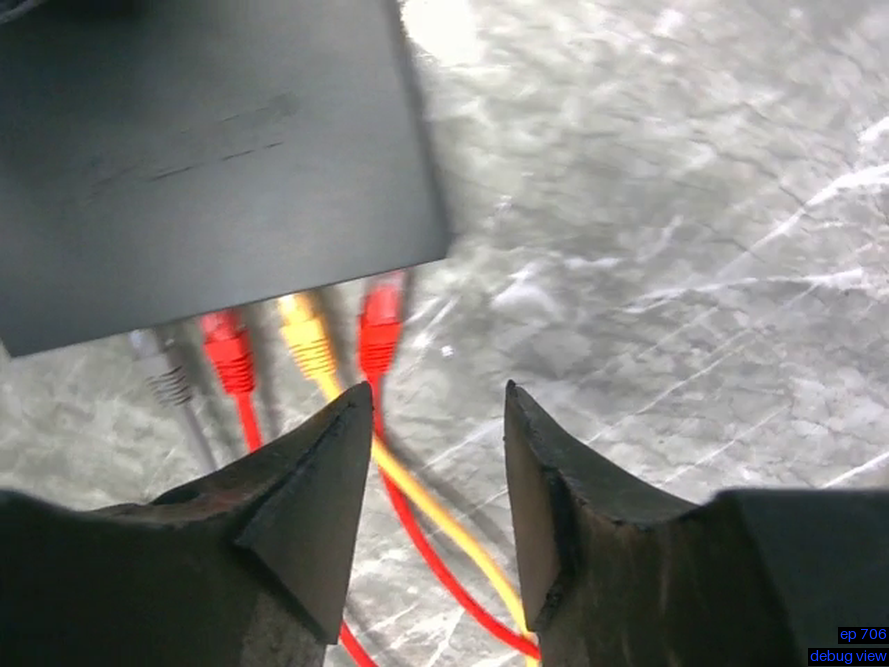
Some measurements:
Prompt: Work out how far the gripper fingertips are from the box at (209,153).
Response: 98 mm

